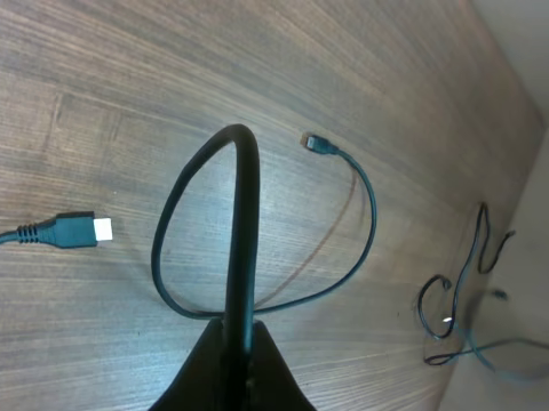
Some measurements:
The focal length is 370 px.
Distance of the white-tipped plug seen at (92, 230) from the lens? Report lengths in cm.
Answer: The camera is separated from the white-tipped plug seen at (92, 230) by 24 cm.
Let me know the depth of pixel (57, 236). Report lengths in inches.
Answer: The distance from the camera to pixel (57, 236) is 9 in.
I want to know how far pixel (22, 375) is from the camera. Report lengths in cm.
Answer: The z-distance from the camera to pixel (22, 375) is 23 cm.
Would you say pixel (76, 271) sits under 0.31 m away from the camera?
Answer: Yes
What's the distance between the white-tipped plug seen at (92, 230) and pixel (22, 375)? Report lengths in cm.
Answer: The 3D distance between the white-tipped plug seen at (92, 230) and pixel (22, 375) comes to 11 cm.
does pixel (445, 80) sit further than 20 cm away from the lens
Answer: Yes
